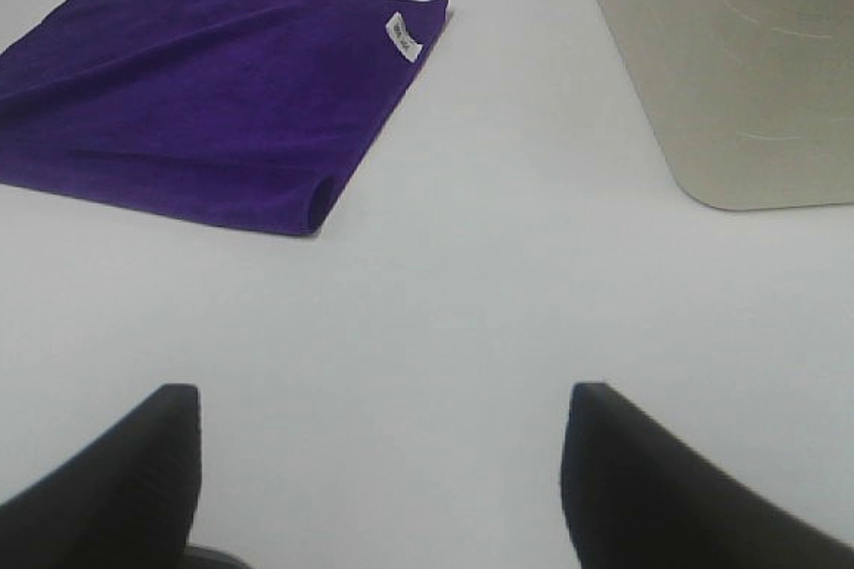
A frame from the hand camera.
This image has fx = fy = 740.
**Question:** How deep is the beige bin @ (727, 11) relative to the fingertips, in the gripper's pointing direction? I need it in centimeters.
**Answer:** 28.7 cm

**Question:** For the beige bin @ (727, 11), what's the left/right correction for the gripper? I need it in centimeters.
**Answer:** 18.0 cm right

